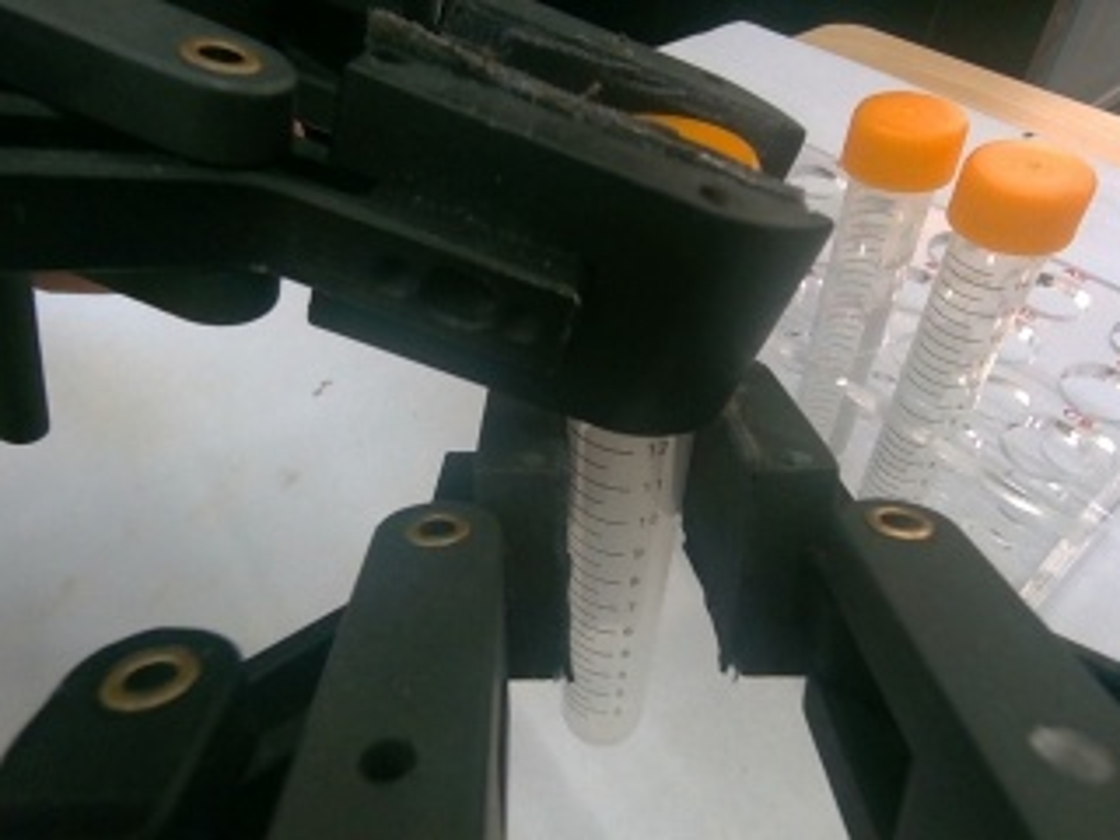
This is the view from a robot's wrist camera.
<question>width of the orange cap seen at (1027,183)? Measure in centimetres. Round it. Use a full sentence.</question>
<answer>From the image, the width of the orange cap seen at (1027,183) is estimated at 2 centimetres.</answer>
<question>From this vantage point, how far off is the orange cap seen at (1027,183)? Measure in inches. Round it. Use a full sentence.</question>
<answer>The estimated depth of the orange cap seen at (1027,183) from the camera is 5 inches.</answer>
